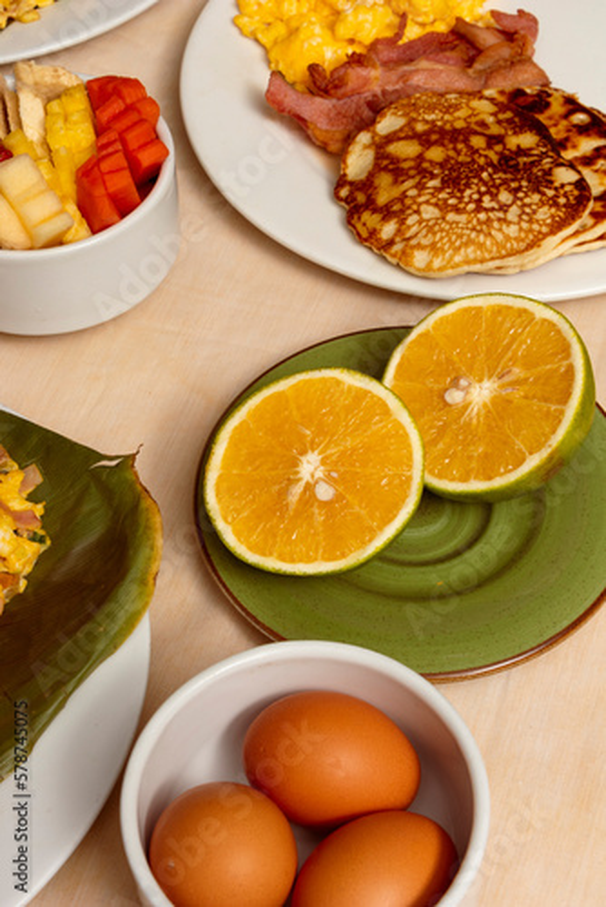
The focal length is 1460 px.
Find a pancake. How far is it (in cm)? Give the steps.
Position in the image: (459, 187)
Edges: (342, 175), (592, 200)
Size in the image = sqrt((592 - 342)^2 + (200 - 175)^2) = 251 px
True size ≈ 10.3 cm
Distance from the camera = focal length * true size / size in the image = 1460 * 10.3 / 251 = 59.9 cm
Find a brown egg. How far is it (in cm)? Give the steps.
Position in the image: (329, 759)
Edges: (245, 741), (420, 777)
Size in the image = sqrt((420 - 245)^2 + (777 - 741)^2) = 179 px
True size ≈ 5.1 cm
Distance from the camera = focal length * true size / size in the image = 1460 * 5.1 / 179 = 41.6 cm
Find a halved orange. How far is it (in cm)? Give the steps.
Position in the image: (314, 472)
Edges: (215, 526), (410, 418)
Size in the image = sqrt((410 - 215)^2 + (526 - 418)^2) = 223 px
True size ≈ 7.7 cm
Distance from the camera = focal length * true size / size in the image = 1460 * 7.7 / 223 = 50.4 cm
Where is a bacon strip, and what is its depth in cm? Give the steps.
Position in the image: (410, 75)
Edges: (280, 111), (534, 39)
Size in the image = sqrt((534 - 280)^2 + (111 - 39)^2) = 264 px
True size ≈ 11.6 cm
Distance from the camera = focal length * true size / size in the image = 1460 * 11.6 / 264 = 64.2 cm
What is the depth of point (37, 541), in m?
0.498
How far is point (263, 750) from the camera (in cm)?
42.1
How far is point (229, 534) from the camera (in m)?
0.496
